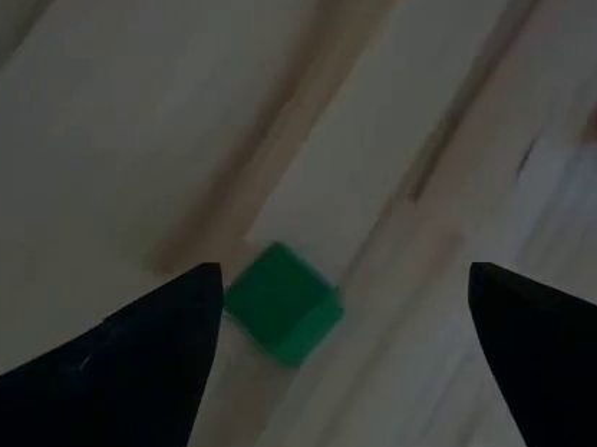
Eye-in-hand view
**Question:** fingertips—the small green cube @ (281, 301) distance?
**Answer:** ~6.5cm.

